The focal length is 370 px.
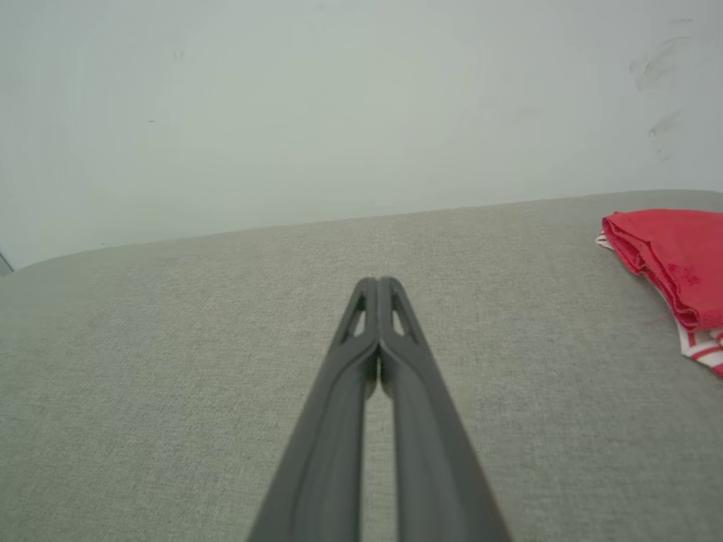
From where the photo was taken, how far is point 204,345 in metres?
0.305

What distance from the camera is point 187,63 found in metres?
0.614

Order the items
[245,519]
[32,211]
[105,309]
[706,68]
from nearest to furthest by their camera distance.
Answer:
[245,519] < [105,309] < [706,68] < [32,211]

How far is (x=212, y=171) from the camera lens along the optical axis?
708 millimetres

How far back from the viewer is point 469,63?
0.540 meters

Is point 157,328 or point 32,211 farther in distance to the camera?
point 32,211

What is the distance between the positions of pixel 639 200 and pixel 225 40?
63.4 cm

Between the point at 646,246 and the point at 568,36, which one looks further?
the point at 568,36

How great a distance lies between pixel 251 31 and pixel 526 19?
0.412m

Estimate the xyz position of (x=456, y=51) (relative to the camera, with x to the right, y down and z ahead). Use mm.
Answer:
(142, -328, 534)

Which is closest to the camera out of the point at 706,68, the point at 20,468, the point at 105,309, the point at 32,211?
the point at 20,468

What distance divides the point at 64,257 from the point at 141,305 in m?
0.394

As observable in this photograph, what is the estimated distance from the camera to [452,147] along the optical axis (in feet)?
1.989

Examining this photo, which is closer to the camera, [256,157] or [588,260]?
[588,260]

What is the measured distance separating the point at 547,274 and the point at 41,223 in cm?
107.7

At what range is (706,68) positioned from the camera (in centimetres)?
48.0

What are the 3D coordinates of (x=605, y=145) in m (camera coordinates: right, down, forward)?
(0.388, -0.200, 0.560)

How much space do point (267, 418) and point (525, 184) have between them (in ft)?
1.853

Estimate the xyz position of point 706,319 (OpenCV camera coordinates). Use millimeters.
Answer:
(197, 28, 197)

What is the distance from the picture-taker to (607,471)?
0.560 ft

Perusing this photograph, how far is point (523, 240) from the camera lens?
13.78 inches

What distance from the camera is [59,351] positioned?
34.2cm

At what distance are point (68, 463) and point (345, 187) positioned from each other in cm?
54.6
